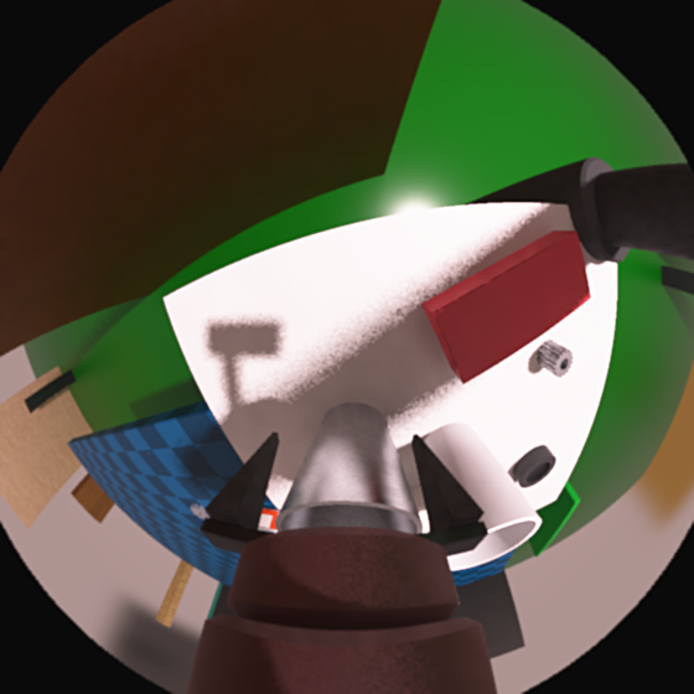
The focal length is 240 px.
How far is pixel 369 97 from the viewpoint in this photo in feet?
0.725

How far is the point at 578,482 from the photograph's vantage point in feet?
3.976

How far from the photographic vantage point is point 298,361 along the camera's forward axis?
160mm

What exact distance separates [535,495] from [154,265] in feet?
3.363

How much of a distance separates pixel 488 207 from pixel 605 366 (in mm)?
215

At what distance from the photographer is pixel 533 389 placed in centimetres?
16.0

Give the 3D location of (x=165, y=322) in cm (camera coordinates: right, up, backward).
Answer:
(-80.2, 10.7, -85.2)

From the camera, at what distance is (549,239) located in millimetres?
106

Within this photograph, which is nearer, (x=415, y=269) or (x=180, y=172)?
(x=415, y=269)

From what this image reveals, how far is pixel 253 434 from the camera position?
187 mm

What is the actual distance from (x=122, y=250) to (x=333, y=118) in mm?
504

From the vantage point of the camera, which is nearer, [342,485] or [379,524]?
[342,485]

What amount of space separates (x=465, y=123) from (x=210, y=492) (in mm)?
1198

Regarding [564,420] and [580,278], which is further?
[564,420]

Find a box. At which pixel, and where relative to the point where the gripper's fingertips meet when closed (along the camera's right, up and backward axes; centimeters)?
(509,304), offset (9.3, 6.7, -0.7)

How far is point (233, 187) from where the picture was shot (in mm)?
385

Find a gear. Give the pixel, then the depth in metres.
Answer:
(554, 357), 0.129 metres

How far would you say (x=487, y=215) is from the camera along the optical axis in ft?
0.389

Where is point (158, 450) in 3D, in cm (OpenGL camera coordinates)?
(-23.6, -12.9, -21.7)

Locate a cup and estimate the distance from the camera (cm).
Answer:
(351, 476), 9.6 cm
